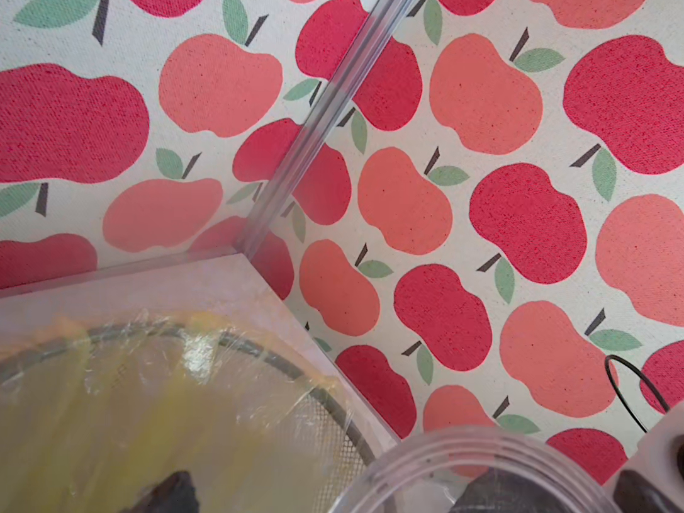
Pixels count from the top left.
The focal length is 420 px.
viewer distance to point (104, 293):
60.6 cm
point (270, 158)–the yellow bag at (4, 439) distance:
60.6 cm
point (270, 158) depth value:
76.3 cm
